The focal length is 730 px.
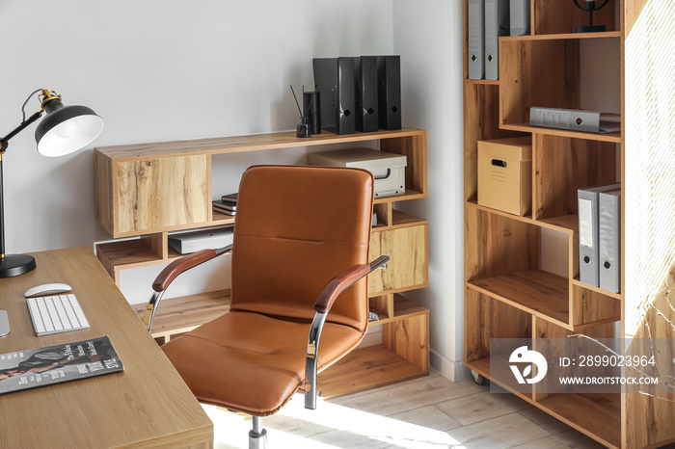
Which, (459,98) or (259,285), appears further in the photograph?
(459,98)

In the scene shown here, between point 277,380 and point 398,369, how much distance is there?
153 centimetres

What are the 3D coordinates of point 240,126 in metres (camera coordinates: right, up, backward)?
(-0.44, 0.45, -3.34)

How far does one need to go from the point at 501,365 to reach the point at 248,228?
1424 millimetres

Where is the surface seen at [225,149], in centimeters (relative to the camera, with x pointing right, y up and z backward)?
(-45, 30, -295)

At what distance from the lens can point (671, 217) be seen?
2520 mm

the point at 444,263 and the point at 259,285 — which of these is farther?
the point at 444,263

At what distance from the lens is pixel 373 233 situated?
10.7 feet

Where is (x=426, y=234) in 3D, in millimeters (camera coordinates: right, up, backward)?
(412, -47, -3389)

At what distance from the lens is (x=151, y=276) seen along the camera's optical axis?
3.29m

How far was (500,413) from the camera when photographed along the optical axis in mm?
3088

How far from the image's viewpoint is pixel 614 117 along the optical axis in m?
2.51

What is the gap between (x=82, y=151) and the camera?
10.1ft

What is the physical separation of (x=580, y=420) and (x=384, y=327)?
1.22 meters

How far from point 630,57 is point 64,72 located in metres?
2.15

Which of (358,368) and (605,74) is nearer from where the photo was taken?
(605,74)

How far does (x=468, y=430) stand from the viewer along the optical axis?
116 inches

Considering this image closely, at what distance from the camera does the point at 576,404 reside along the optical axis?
2.96 metres

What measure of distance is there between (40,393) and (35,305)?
61 cm

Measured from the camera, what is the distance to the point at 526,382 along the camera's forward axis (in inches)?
123

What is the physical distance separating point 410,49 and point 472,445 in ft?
5.91
